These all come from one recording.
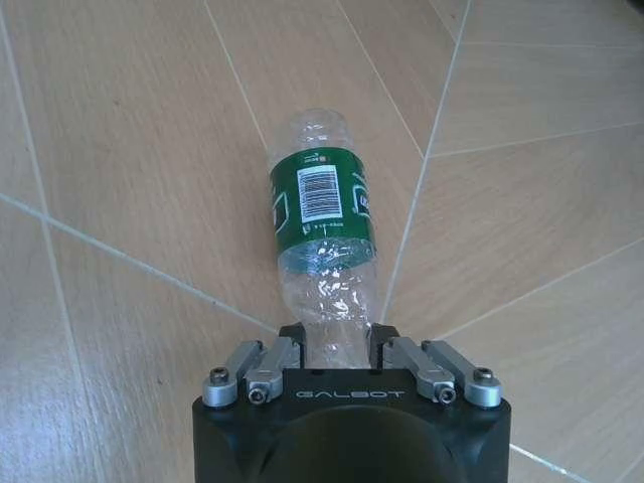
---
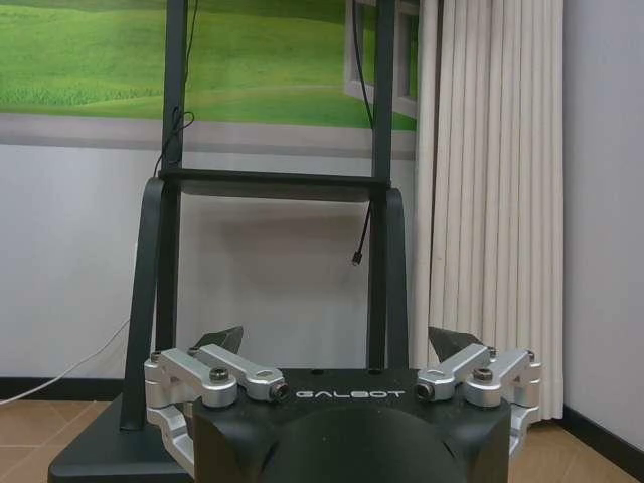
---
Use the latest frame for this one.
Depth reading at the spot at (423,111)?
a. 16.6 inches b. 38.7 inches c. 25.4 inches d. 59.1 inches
b.
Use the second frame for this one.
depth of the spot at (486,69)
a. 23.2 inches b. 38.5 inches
b.
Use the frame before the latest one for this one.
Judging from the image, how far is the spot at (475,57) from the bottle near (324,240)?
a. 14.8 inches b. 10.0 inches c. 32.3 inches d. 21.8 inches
a.
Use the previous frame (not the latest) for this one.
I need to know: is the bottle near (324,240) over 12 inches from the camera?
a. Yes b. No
b.
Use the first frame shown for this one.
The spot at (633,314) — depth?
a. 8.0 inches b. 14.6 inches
b.
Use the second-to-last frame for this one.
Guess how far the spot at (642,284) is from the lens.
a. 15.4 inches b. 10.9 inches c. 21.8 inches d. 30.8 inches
a.
